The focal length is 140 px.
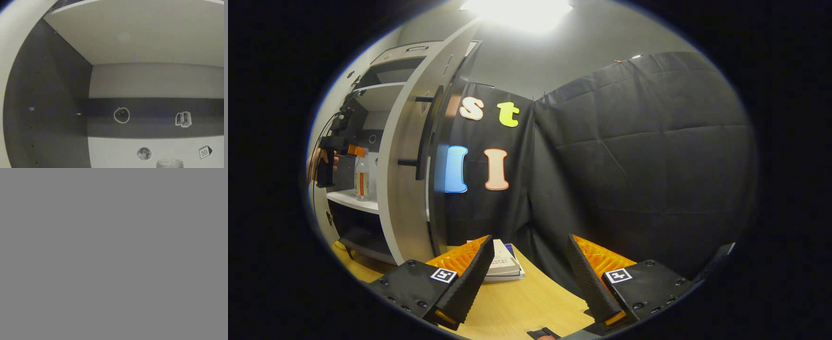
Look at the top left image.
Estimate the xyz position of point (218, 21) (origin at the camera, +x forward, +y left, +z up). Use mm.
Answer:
(170, -160, 138)

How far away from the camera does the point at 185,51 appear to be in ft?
0.990

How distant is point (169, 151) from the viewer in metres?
0.307

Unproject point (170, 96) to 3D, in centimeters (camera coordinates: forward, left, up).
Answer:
(35.2, -15.7, -3.5)

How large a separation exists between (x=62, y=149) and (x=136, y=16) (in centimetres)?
31.4

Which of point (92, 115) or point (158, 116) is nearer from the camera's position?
point (158, 116)

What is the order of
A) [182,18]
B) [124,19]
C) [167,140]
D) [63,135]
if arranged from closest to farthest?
[182,18], [124,19], [63,135], [167,140]

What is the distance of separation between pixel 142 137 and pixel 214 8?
1.207 ft

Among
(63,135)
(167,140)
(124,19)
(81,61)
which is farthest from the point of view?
(81,61)

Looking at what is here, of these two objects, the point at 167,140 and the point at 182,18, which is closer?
the point at 182,18

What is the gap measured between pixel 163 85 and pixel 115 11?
0.259 metres

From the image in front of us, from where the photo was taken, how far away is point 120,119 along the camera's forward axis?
371mm

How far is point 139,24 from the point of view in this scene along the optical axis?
0.783 feet

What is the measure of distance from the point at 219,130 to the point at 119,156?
0.991 feet

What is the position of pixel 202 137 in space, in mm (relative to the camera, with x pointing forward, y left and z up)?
(289, -237, -162)

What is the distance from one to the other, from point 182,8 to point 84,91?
322 millimetres

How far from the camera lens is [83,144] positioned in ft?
1.151

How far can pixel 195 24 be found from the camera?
20.1cm

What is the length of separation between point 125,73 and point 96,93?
10.8cm

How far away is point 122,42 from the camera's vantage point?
1.018ft

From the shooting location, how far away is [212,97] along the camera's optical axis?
316mm

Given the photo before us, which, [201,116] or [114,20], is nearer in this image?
[114,20]

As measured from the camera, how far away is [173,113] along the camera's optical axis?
0.335m
